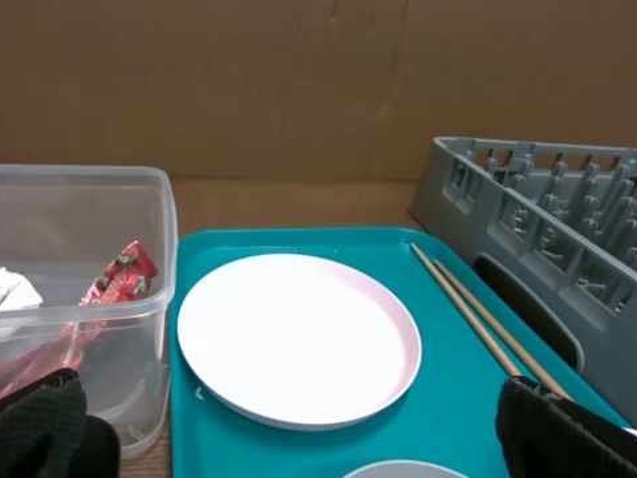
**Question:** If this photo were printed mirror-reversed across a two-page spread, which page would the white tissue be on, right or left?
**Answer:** Right.

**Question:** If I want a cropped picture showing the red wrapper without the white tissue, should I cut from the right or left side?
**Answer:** Left.

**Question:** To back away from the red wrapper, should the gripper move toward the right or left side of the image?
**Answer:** Right.

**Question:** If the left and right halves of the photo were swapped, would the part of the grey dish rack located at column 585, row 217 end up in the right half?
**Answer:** No.

